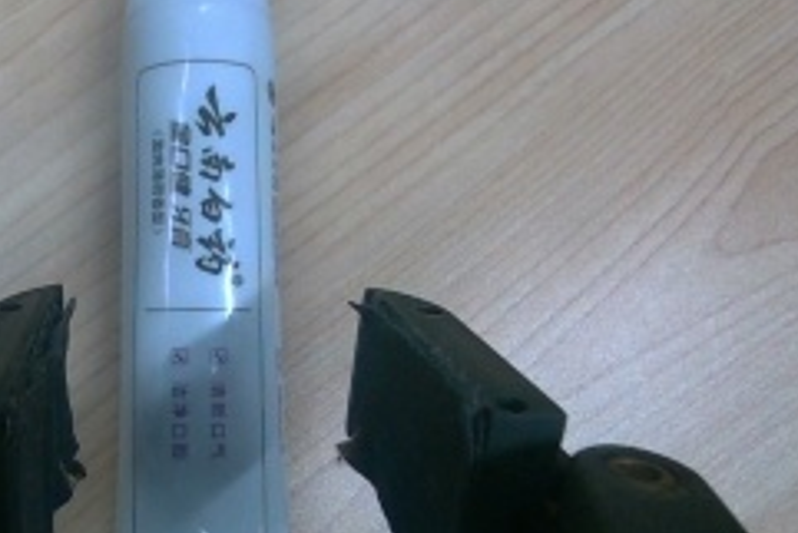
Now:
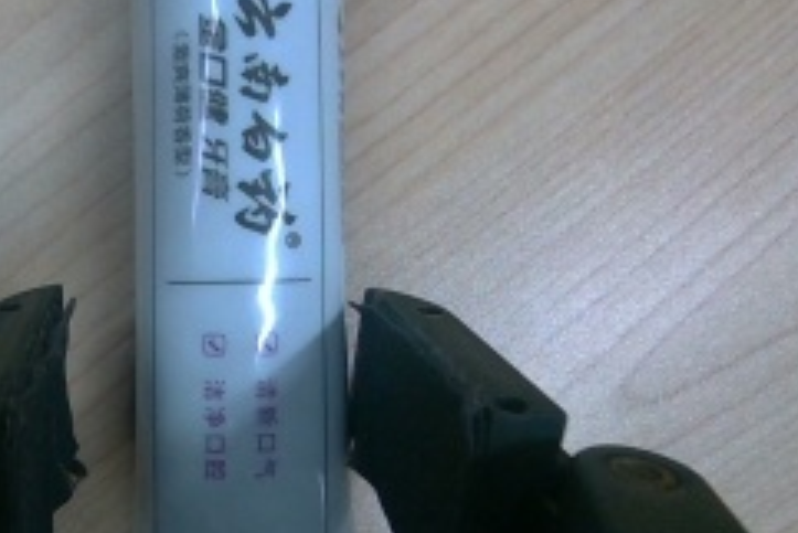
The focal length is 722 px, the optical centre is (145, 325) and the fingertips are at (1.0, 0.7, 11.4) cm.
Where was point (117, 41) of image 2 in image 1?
[110, 134]
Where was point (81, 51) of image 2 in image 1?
[82, 140]
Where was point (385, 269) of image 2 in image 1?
[315, 310]
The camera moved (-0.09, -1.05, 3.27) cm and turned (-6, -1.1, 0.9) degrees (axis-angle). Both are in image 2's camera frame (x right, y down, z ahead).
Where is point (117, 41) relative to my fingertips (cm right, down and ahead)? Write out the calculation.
Same point in image 1: (110, 134)
Lens distortion: small, but the point shifts too little to triangulate reliably
Depth by eye ≈ 12.1 cm
Right of the camera = (x − centre x) × depth ÷ focal length = (117 − 145) × 12.1 ÷ 722 = -0.5 cm
Down from the camera = (y − centre y) × depth ÷ focal length = (41 − 325) × 12.1 ÷ 722 = -4.8 cm
From the fingertips = (right, down, depth) − fingertips = (-0.5, -4.8, 12.1) − (1.0, 0.7, 11.4) = (-1.5, -5.5, 0.7) cm
Between the fingers? no
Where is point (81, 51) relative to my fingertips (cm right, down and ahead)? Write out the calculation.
Same point in image 1: (82, 140)
Lens distortion: small
Without the rotation = (82, 140) rotated by (6, 1.1, -0.9) degrees = (91, 58)
Parallax in x = 91 − 81 = 10 px
Pixels from centre = 91 − 145 = -54 px
Depth = (focal length × move right − pixels from centre × move ahead) ÷ parallax = (722 × (-0.09) − (-54) × 3.27) ÷ 10 = (-64.98 − (-176.58)) ÷ 10 = 111.6 ÷ 10 = 11.2 cm
Right of the camera = (x − centre x) × depth ÷ focal length = (81 − 145) × 11.2 ÷ 722 = -1.0 cm
Down from the camera = (y − centre y) × depth ÷ focal length = (51 − 325) × 11.2 ÷ 722 = -4.3 cm
From the fingertips = (right, down, depth) − fingertips = (-1.0, -4.3, 11.2) − (1.0, 0.7, 11.4) = (-2.0, -5.0, -0.2) cm
Between the fingers? no
